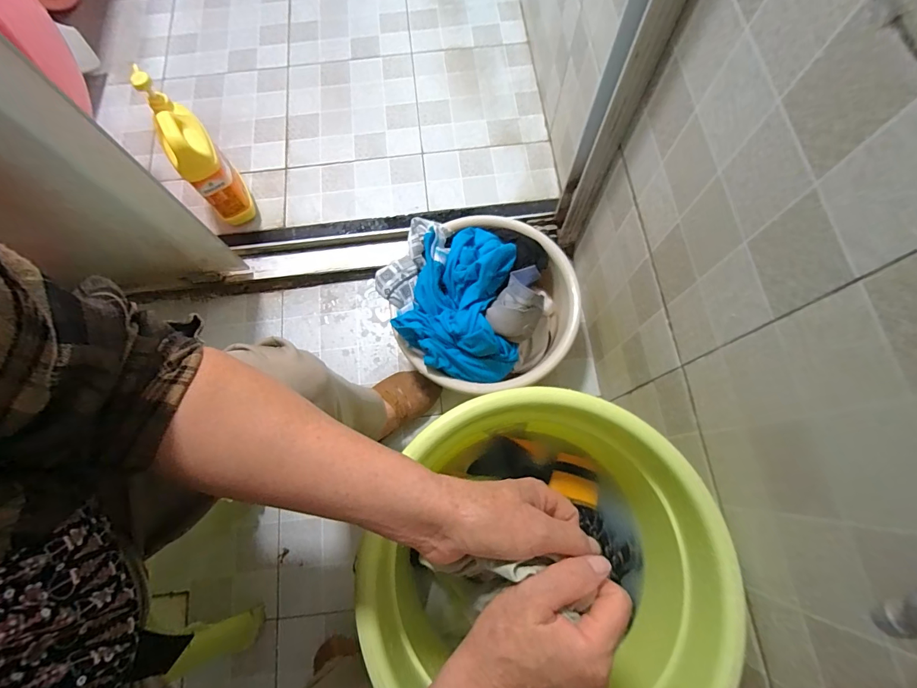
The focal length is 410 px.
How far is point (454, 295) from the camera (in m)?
0.622
